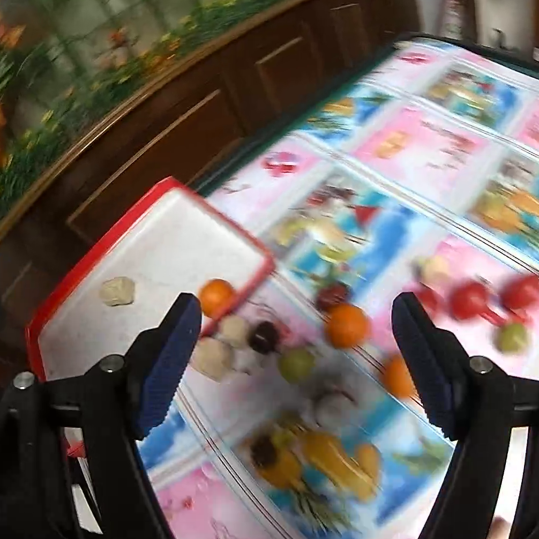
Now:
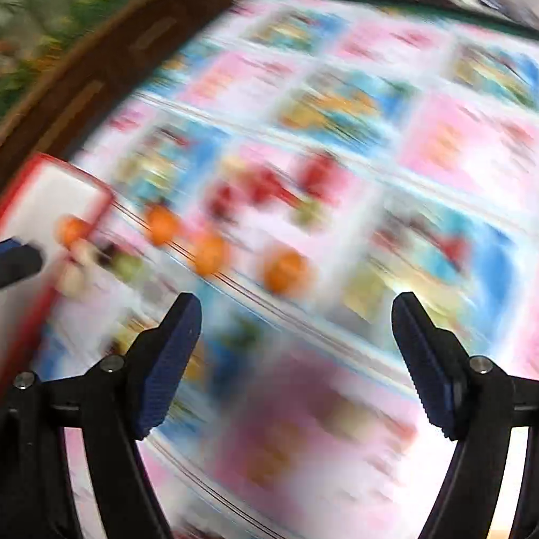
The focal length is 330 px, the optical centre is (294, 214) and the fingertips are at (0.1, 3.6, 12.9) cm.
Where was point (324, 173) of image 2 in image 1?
[527, 291]
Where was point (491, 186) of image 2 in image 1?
out of view
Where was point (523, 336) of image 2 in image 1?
out of view
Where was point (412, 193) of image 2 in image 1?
out of view
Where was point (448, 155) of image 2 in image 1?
out of view
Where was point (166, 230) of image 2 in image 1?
[353, 330]
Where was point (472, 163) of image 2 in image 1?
out of view
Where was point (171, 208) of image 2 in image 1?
[352, 299]
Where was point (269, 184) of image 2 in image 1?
[470, 292]
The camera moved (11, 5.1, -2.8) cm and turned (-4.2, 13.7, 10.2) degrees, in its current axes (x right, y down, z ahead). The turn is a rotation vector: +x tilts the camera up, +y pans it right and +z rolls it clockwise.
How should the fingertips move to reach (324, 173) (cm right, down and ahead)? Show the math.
In image 1: (527, 291)
Lens distortion: too large to triangulate
Depth by eye ≈ 28.4 cm
Right of the camera = (x - centre x) * depth / focal length = (324 - 294) * 28.4 / 330 = 2.6 cm
Down from the camera = (y - centre y) * depth / focal length = (173 - 214) * 28.4 / 330 = -3.5 cm
Offset = (right, down, depth) - fingertips = (2.6, -3.5, 28.4) - (0.1, 3.6, 12.9) = (2.5, -7.1, 15.5) cm
Between the fingers? no
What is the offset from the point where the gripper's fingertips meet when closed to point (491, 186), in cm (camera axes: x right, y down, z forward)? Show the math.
In image 1: out of view, so can't triangulate
Depth by eye ≈ 24.2 cm
Right of the camera ≈ 16.5 cm
Down from the camera ≈ -2.4 cm
Offset = (right, down, depth) - fingertips = (16.5, -2.4, 24.2) - (0.1, 3.6, 12.9) = (16.4, -6.0, 11.3) cm
Between the fingers? no
